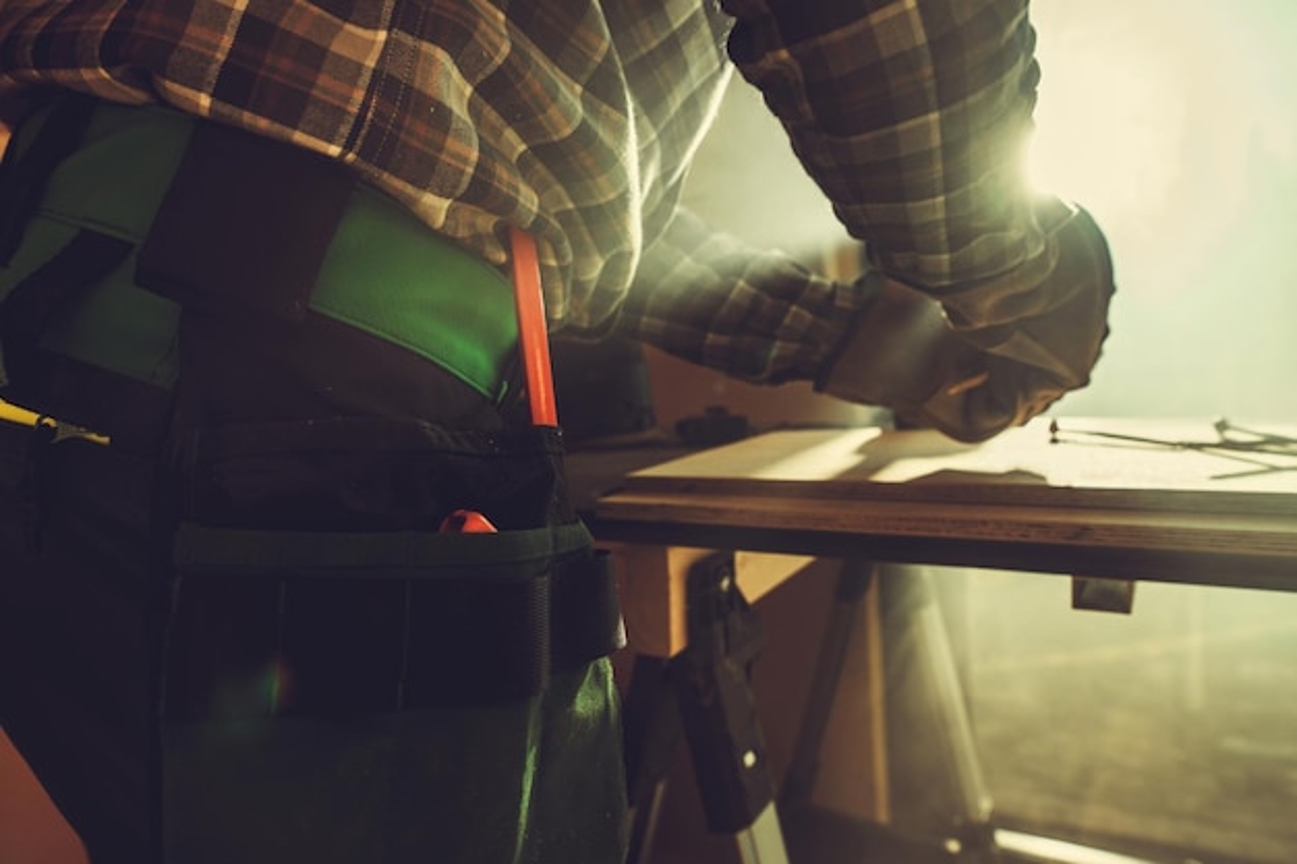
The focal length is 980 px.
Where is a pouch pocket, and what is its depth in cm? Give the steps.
Location: (378, 618)
Edge pixels: (166, 635), (614, 601)
Span in the image = sqrt((614 - 166)^2 + (635 - 601)^2) = 449 px
Physical span: about 24.2 cm
Depth = focal length * physical span / span in the image = 980 * 24.2 / 449 = 52.8 cm
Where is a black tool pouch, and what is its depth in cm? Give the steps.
Location: (367, 632)
Edge pixels: (164, 811), (558, 454)
Span in the image = sqrt((558 - 164)^2 + (811 - 454)^2) = 532 px
Physical span: about 28.7 cm
Depth = focal length * physical span / span in the image = 980 * 28.7 / 532 = 52.9 cm
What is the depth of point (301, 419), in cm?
54.9
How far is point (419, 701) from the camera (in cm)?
53.4
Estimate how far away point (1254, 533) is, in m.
0.597
